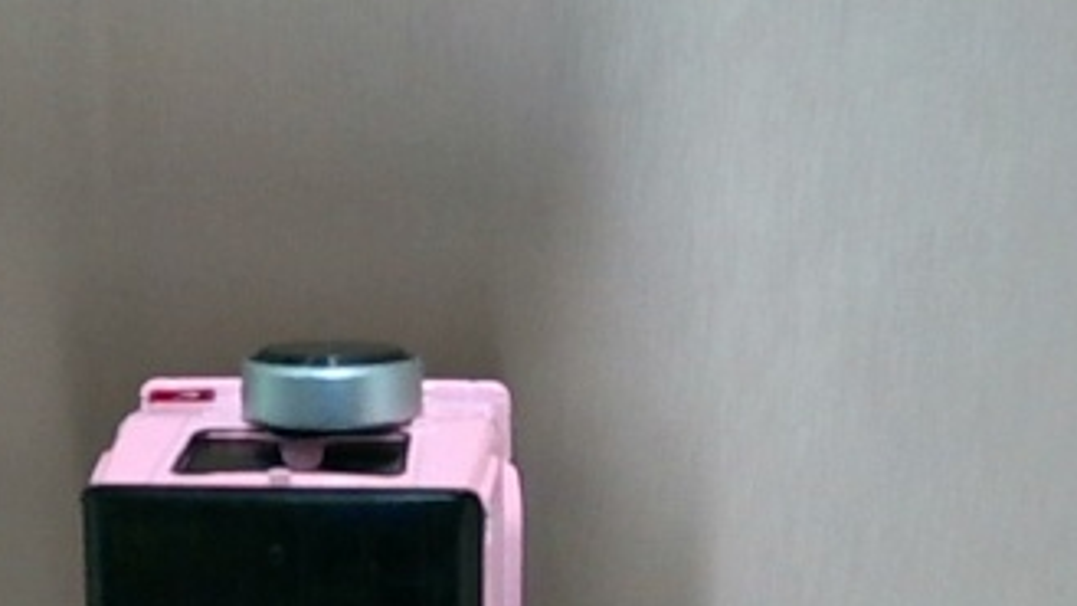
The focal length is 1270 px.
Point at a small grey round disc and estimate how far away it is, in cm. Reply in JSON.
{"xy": [319, 388], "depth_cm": 14.2}
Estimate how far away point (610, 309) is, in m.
0.17
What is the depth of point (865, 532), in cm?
17.0
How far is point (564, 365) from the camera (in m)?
0.17
